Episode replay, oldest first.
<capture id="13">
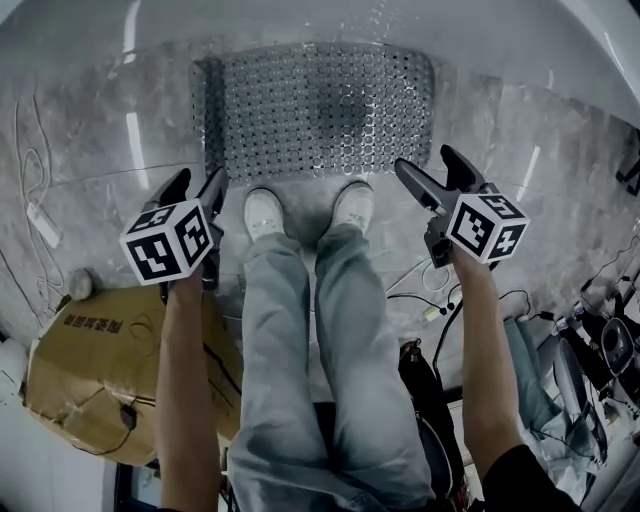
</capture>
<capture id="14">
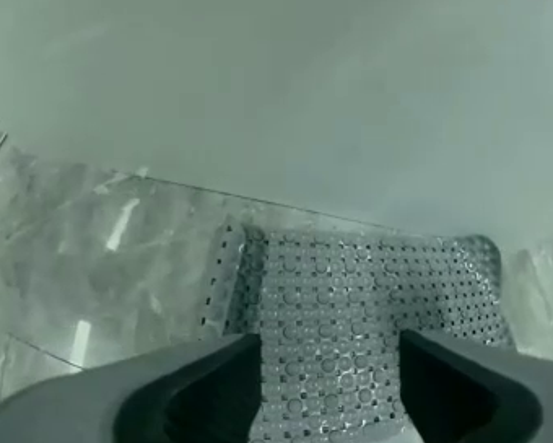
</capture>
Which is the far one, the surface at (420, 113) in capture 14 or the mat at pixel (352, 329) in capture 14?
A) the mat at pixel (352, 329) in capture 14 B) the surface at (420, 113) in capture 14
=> A
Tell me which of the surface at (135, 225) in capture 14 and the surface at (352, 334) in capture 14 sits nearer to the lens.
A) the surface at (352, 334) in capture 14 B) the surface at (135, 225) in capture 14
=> A
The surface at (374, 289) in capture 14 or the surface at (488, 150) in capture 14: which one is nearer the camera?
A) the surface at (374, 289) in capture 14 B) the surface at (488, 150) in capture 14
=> B
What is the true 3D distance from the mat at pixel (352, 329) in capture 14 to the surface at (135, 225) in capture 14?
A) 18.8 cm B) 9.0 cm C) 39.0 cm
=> C
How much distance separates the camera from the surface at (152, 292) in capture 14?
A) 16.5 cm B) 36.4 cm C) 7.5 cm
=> B
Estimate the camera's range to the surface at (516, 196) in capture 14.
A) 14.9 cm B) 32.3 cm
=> B
